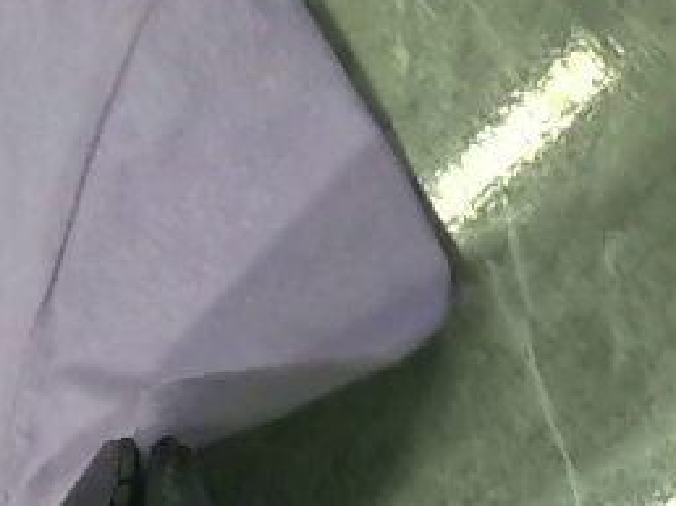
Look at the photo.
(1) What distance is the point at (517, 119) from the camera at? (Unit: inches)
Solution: That's 7.6 inches.
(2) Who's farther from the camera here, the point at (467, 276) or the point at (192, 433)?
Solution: The point at (192, 433) is the farther one.
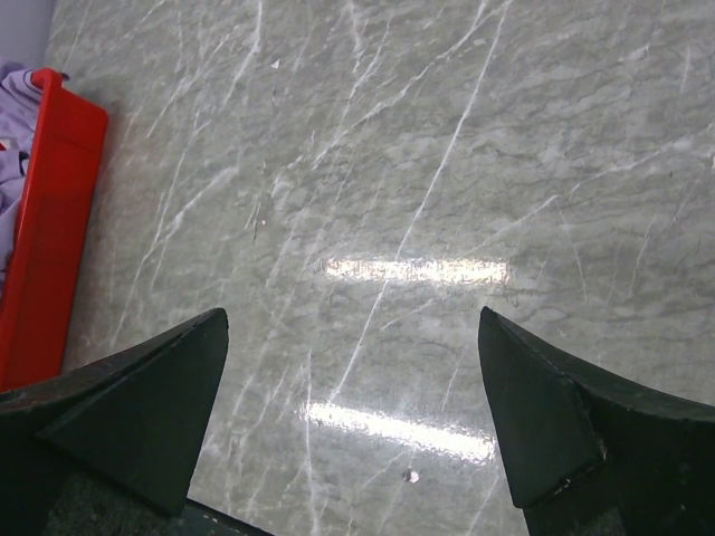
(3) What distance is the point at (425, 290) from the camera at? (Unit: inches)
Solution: That's 12.4 inches.
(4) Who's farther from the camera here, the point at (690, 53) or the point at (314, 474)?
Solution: The point at (314, 474) is the farther one.
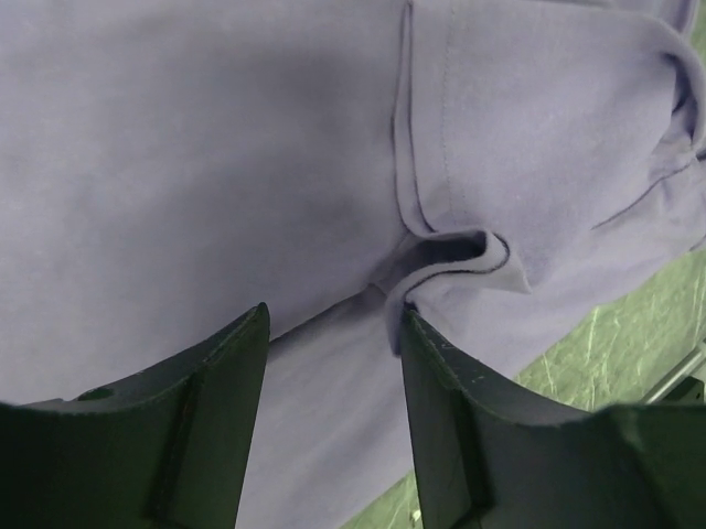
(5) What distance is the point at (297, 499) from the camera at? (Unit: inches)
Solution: That's 7.8 inches.
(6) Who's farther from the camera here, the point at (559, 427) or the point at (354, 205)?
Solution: The point at (354, 205) is the farther one.
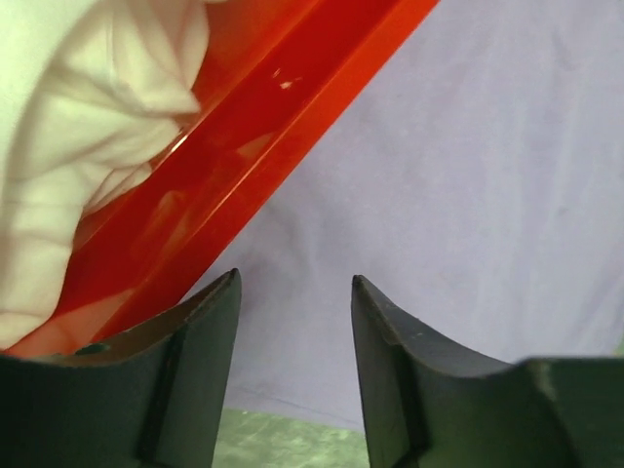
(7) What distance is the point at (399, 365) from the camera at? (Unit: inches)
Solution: That's 2.8 inches.
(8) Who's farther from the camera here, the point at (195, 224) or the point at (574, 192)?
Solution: The point at (574, 192) is the farther one.
